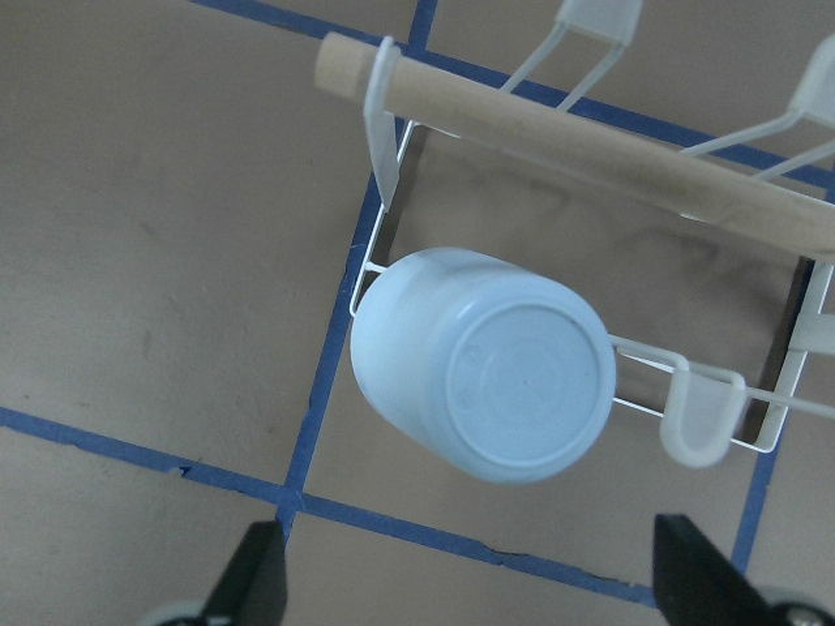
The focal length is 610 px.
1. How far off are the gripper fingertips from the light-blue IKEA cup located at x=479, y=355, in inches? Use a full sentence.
Right now, the light-blue IKEA cup located at x=479, y=355 is 1.8 inches from the gripper tips.
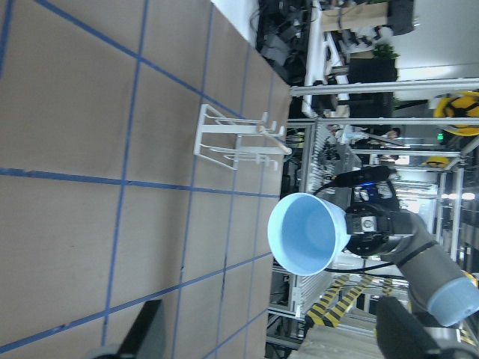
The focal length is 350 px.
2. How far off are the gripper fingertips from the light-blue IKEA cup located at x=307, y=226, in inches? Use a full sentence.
Right now, the light-blue IKEA cup located at x=307, y=226 is 10.7 inches from the gripper tips.
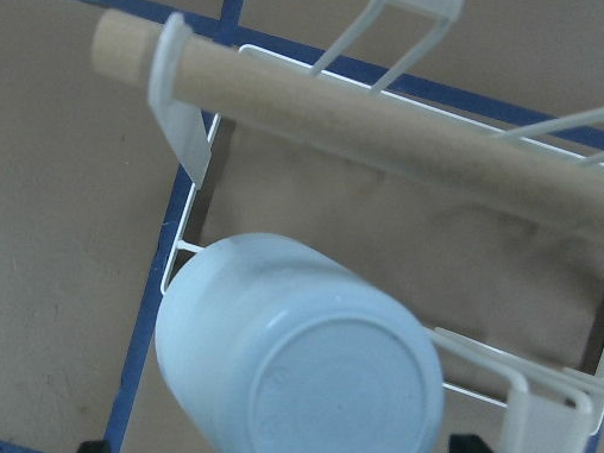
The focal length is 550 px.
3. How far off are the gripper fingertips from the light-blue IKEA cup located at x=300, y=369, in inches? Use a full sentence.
Right now, the light-blue IKEA cup located at x=300, y=369 is 1.8 inches from the gripper tips.
